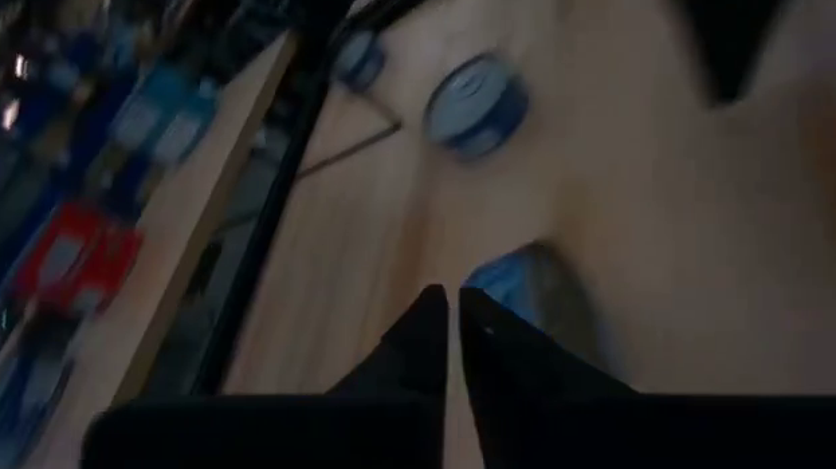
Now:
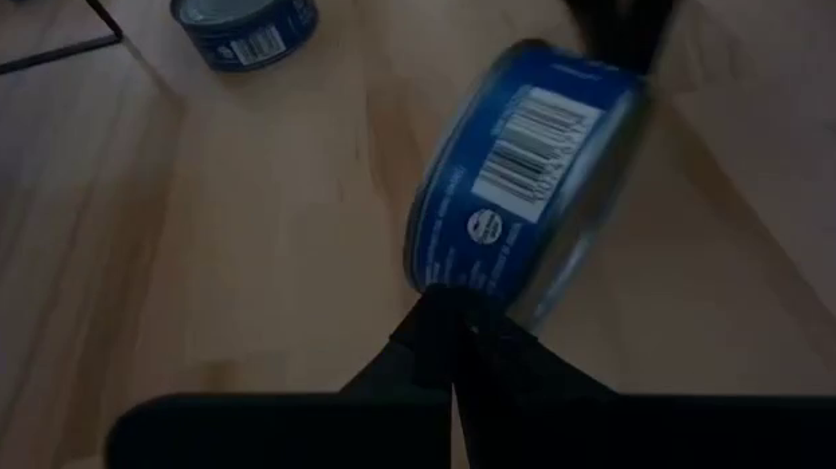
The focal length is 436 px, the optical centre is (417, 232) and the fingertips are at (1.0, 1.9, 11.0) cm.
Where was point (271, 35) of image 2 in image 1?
[490, 132]
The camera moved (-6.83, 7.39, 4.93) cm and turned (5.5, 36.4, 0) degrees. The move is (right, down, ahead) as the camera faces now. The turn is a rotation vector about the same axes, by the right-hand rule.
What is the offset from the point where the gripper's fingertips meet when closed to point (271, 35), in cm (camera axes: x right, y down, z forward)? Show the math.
In image 1: (490, 132)
Lens distortion: small
With the camera's turn undone = (490, 132) rotated by (-5.5, -36.4, 0) degrees = (197, 169)
Disparity in y = 169 - 35 = 134 px
Pixels from centre = 169 - 232 = -63 px
Depth = (focal length * move down - pixels from centre * move ahead) / disparity = (436 * 7.39 - (-63) * 4.93) / 134 = (3222.04 - (-310.59)) / 134 = 3532.63 / 134 = 26.4 cm
Right of the camera = (x - centre x) * depth / focal length = (271 - 417) * 26.4 / 436 = -8.8 cm
Down from the camera = (y - centre y) * depth / focal length = (35 - 232) * 26.4 / 436 = -11.9 cm
Offset = (right, down, depth) - fingertips = (-8.8, -11.9, 26.4) - (1.0, 1.9, 11.0) = (-9.8, -13.8, 15.4) cm
Between the fingers? no
